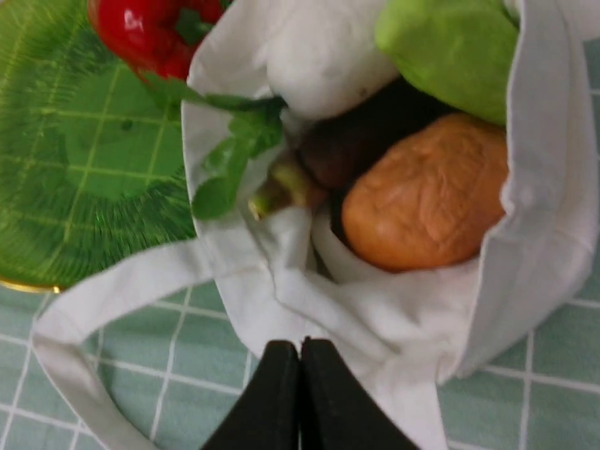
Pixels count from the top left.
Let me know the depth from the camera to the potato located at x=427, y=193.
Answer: 27.0 centimeters.
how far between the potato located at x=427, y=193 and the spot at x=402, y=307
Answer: Straight line: 5.5 centimeters.
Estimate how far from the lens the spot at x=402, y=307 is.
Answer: 26.2 centimeters or so.
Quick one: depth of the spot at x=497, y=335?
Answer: Estimated at 24.4 centimeters.
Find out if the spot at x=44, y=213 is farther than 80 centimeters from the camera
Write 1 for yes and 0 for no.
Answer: 0
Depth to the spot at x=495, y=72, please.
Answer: The depth is 24.8 centimeters.
